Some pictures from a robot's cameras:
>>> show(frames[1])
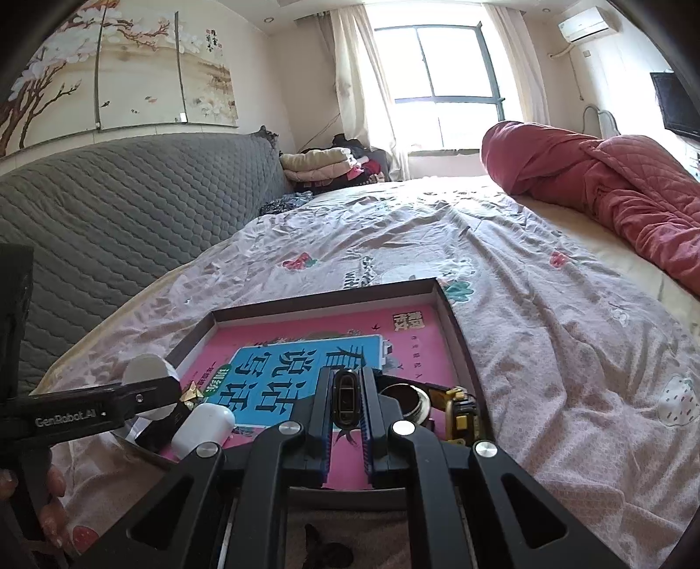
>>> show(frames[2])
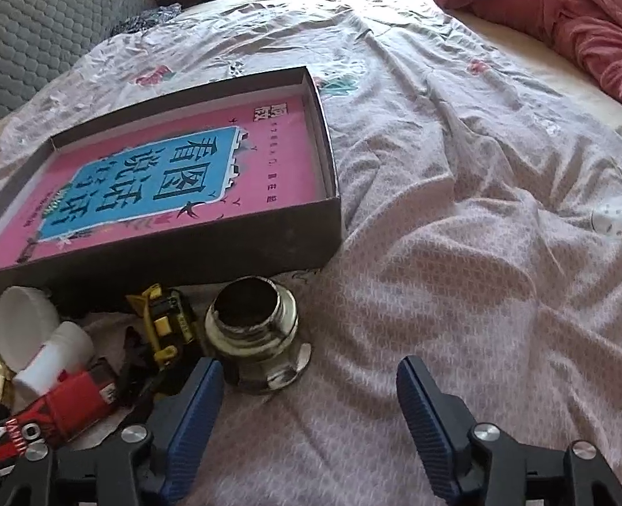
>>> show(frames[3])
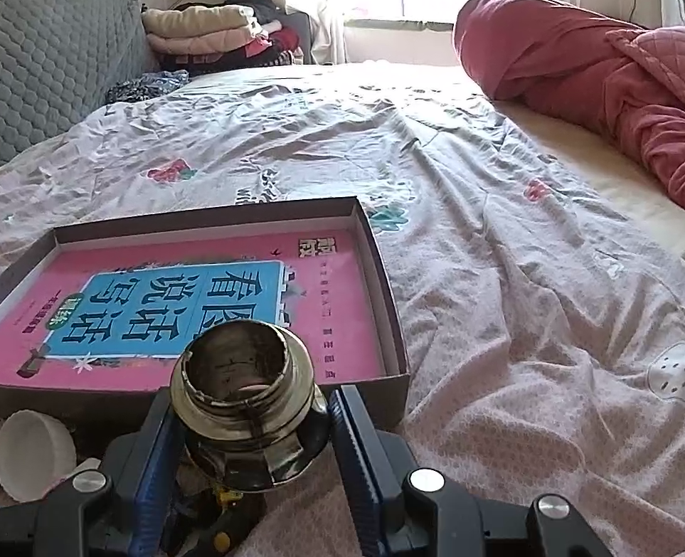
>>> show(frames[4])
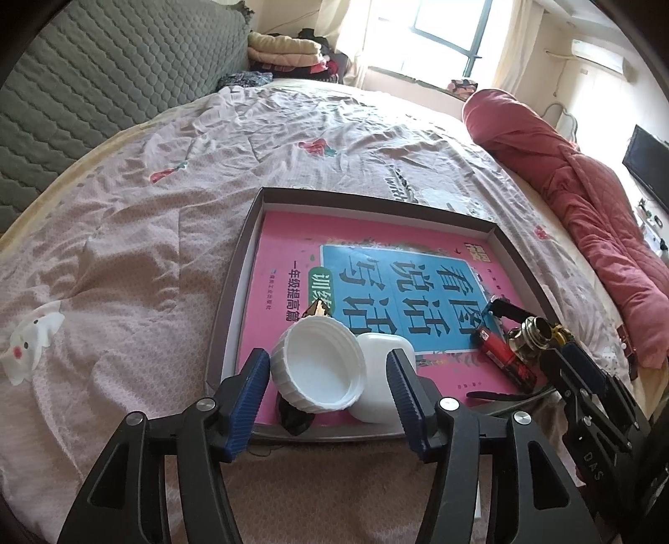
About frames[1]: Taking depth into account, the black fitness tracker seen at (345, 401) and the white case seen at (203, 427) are 14 cm apart.
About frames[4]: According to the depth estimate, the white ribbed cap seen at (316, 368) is 12 cm from the camera.
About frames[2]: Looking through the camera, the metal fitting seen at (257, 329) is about 12 cm away.
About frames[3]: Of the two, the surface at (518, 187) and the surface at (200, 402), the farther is the surface at (518, 187).
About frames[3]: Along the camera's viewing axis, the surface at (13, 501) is 15 cm out.
